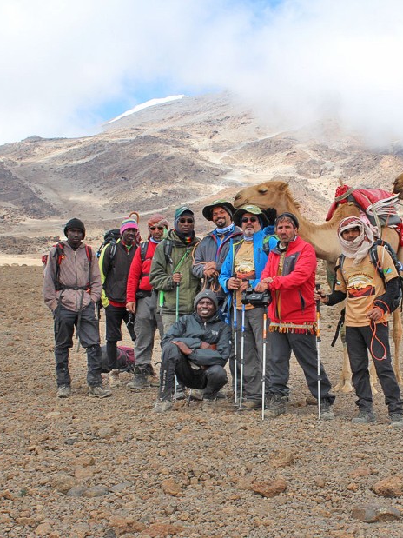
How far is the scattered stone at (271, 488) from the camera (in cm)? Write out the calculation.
Edges: (250, 489), (287, 484)
Actual size ≈ 26.9 cm
Size in the image = √((287 - 250)² + (489 - 484)²) = 37 px
Focal length ≈ 710 px
Distance = focal length · actual size / size in the image = 710 · 26.9 / 37 = 516.2 cm
